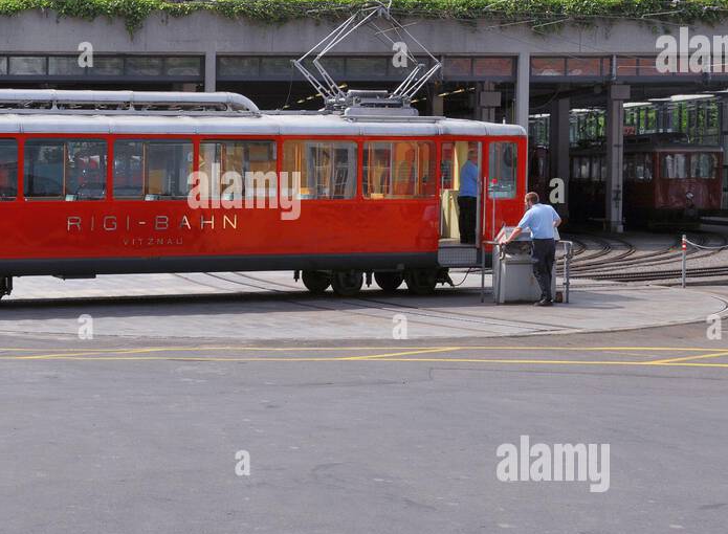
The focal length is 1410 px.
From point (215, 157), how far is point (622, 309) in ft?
24.4

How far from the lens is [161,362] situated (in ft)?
53.7

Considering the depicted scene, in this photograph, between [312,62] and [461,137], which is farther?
[312,62]

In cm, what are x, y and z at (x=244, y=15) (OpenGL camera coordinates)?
(-345, 731, -4057)

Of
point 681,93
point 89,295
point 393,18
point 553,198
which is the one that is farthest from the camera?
point 681,93

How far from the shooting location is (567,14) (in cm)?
4177

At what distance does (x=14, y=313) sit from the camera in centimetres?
2242

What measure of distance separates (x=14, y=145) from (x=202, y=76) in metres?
18.6

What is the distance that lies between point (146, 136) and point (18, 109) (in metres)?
2.26

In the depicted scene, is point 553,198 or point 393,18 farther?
point 553,198

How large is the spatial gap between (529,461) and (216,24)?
103ft

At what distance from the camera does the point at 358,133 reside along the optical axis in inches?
1006

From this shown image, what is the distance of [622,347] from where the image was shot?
19214 mm

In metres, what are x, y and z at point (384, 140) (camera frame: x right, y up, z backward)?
(0.38, 2.31, -25.79)

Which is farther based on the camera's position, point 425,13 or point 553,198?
point 553,198

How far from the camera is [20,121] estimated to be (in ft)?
76.2

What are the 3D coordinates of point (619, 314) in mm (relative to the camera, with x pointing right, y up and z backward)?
(4111, -766, -23202)

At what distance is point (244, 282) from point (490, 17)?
1576cm

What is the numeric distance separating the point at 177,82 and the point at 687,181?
21.0m

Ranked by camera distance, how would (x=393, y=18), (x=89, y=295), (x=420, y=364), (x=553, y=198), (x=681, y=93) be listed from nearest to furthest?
1. (x=420, y=364)
2. (x=89, y=295)
3. (x=393, y=18)
4. (x=553, y=198)
5. (x=681, y=93)

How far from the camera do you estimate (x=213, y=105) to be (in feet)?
82.5

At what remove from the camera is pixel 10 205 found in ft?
75.5

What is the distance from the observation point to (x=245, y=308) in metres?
23.7
